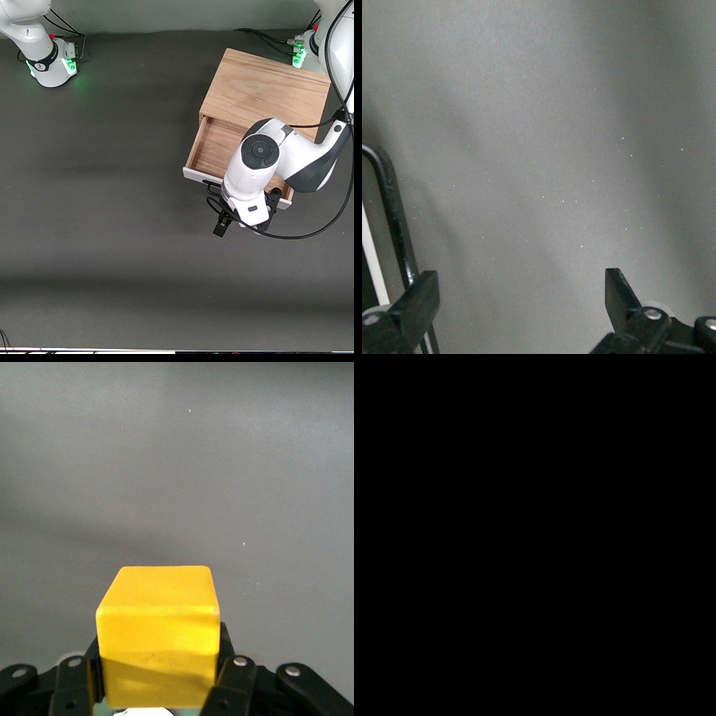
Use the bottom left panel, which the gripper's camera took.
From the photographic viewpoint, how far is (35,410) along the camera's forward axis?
0.536 m

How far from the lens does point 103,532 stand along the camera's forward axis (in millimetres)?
576

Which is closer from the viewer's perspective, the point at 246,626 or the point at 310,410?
the point at 310,410

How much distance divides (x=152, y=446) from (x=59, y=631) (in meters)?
0.464

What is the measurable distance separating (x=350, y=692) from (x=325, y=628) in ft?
0.515

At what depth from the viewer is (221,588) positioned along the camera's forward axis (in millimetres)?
568

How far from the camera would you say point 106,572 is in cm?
59.8

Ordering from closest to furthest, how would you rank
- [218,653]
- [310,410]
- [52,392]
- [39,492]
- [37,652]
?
1. [218,653]
2. [310,410]
3. [52,392]
4. [39,492]
5. [37,652]

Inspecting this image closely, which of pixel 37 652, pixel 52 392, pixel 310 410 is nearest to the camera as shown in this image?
pixel 310 410

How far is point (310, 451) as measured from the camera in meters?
0.483

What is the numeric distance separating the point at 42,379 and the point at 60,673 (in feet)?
1.884

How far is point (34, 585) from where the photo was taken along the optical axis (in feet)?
2.078

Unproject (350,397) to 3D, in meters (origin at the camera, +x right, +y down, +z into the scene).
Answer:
(0.280, -0.229, 0.455)

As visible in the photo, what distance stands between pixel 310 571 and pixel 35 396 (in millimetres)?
613

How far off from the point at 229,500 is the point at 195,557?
12.7 centimetres

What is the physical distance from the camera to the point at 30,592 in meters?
0.640

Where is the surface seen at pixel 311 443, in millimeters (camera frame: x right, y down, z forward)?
(228, -162, 480)

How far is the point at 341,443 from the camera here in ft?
1.552

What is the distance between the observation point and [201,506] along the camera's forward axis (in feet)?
1.753

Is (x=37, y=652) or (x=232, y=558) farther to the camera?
(x=37, y=652)

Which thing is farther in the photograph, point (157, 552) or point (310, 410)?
point (157, 552)

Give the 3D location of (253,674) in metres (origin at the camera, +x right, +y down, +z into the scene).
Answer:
(0.029, 0.051, 0.107)

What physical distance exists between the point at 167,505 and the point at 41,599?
1.194 ft
